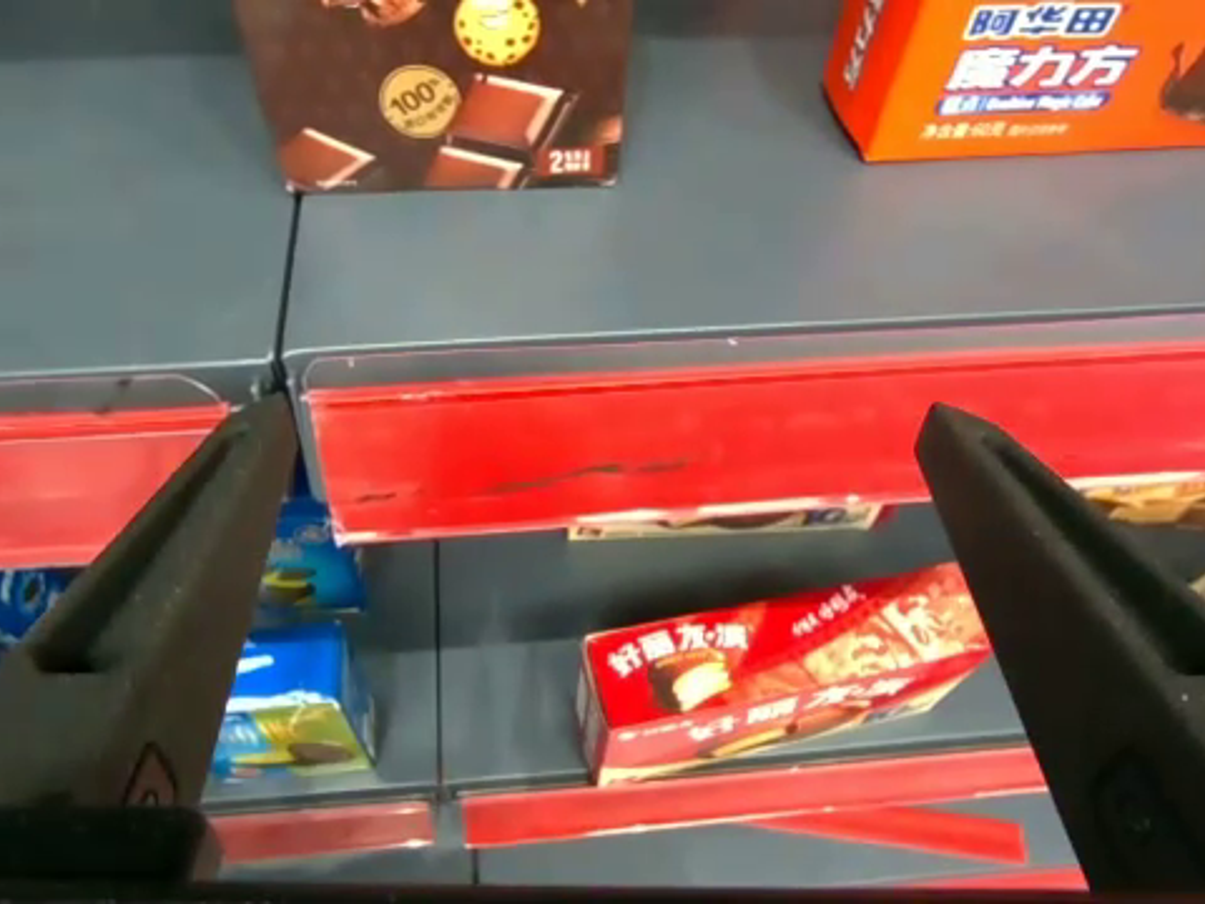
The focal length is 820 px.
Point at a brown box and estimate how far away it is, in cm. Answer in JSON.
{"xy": [425, 91], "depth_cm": 20.1}
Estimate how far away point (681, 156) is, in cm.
23.4
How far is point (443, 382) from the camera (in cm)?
19.0
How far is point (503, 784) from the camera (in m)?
0.518
